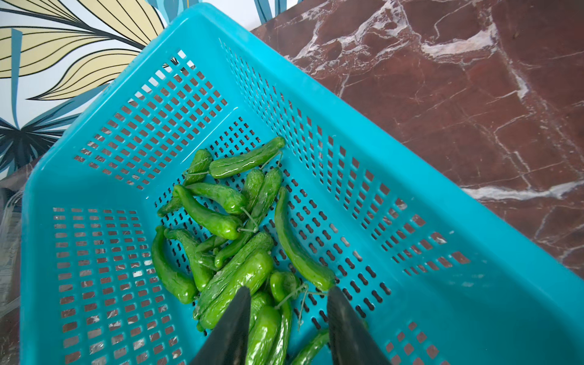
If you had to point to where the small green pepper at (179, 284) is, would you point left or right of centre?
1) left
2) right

1

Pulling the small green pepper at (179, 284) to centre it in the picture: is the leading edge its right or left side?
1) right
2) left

1

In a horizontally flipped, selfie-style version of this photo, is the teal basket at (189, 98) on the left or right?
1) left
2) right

2

